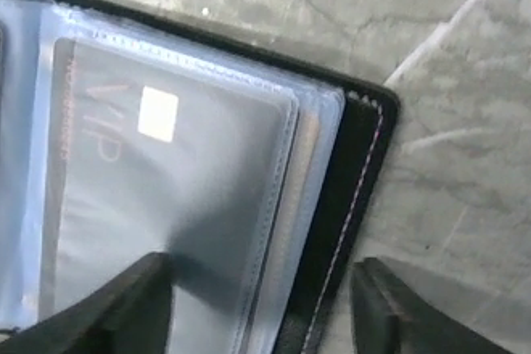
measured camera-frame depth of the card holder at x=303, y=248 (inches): 6.1
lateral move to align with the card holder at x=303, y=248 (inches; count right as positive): 0.3
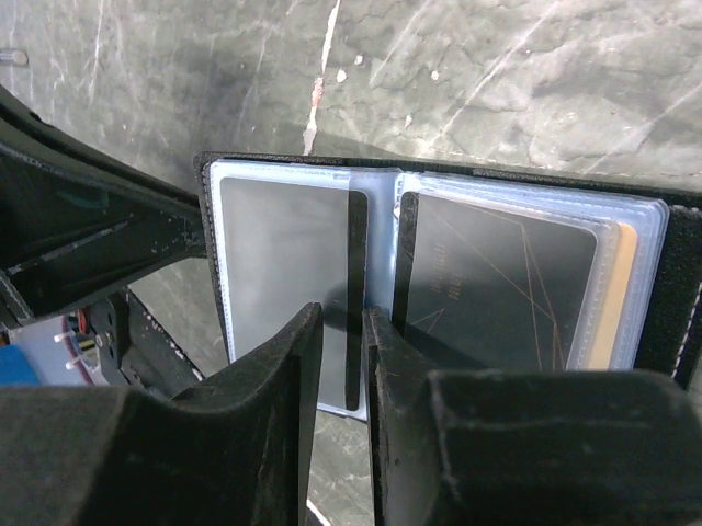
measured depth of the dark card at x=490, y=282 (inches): 4.5
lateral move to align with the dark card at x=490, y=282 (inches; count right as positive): 1.5
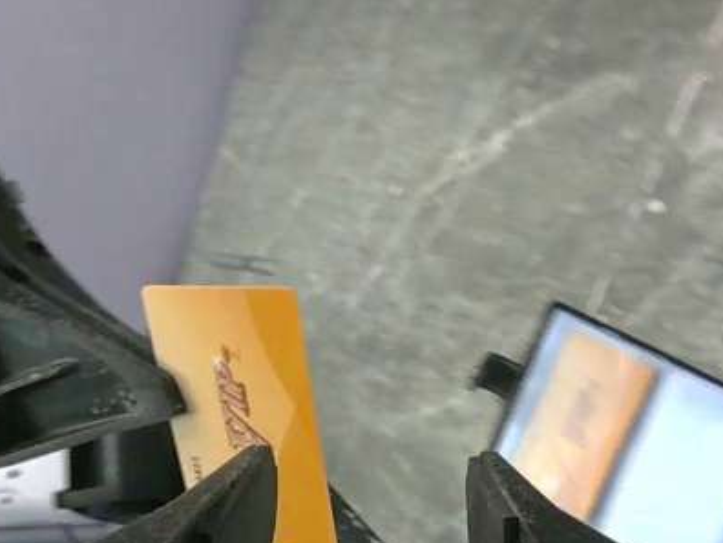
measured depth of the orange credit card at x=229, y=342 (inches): 7.8
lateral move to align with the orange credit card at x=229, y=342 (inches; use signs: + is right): -1.7
